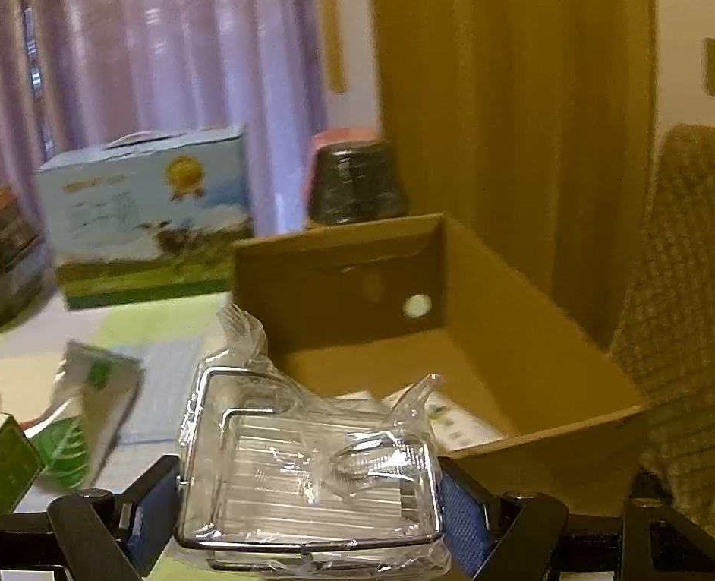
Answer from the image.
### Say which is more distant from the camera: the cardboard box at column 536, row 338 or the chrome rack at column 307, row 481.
the cardboard box

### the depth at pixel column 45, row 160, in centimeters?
roughly 147.6 centimeters

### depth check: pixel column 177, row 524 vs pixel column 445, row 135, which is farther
pixel column 445, row 135

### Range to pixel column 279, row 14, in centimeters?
roughly 144.0 centimeters

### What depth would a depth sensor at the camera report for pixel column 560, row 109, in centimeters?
roughly 86.9 centimeters

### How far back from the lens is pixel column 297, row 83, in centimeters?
roughly 152.9 centimeters

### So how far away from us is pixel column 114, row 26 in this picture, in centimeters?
roughly 141.6 centimeters

